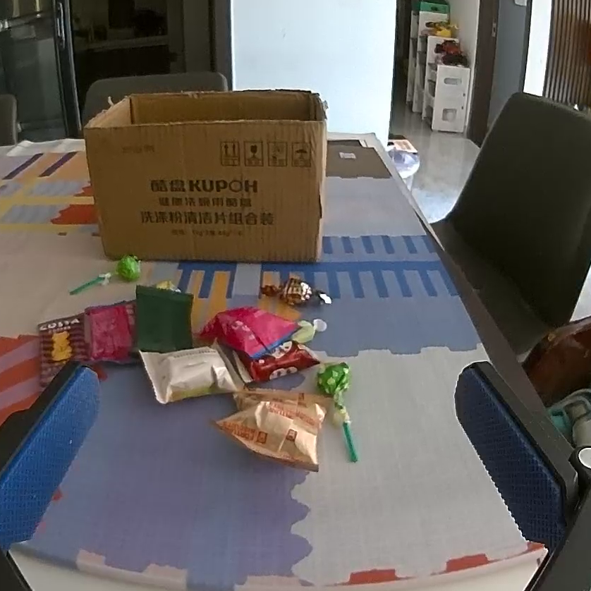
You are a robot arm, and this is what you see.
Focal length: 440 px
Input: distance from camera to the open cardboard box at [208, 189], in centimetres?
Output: It's roughly 40.5 cm from the lens.
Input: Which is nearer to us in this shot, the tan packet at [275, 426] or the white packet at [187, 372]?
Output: That's the tan packet.
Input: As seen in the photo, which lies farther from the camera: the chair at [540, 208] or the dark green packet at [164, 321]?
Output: The chair, I'd say.
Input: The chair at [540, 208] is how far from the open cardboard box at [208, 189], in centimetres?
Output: Straight line: 62.6 cm.
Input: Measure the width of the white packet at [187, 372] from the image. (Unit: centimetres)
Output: Looks like 3.4 cm.
